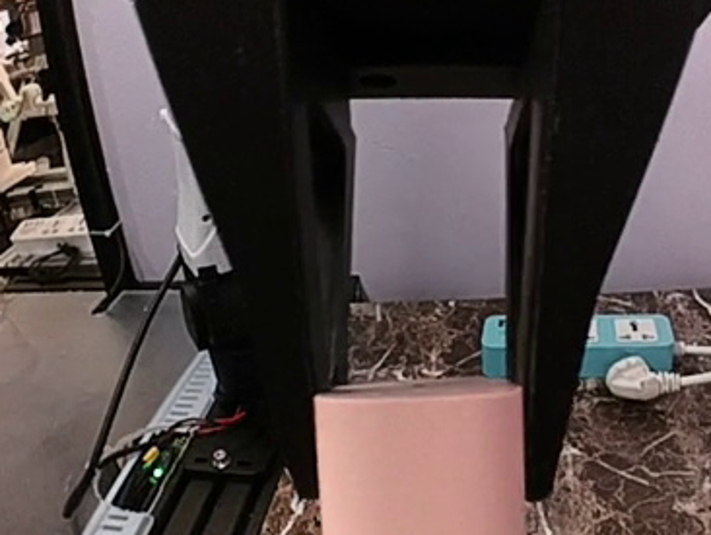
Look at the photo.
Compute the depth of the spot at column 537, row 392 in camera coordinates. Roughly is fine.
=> Roughly 4 inches
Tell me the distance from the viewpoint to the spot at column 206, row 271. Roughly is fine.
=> Roughly 18 inches
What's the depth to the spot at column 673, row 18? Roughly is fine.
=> Roughly 3 inches
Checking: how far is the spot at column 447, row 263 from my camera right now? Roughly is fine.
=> Roughly 28 inches
